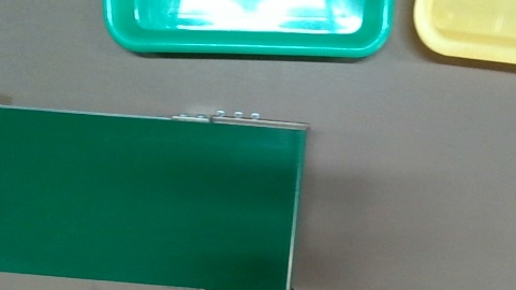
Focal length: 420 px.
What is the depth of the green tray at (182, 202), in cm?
37.4
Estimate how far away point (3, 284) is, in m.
0.459
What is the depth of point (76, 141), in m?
0.345
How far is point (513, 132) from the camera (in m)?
0.402
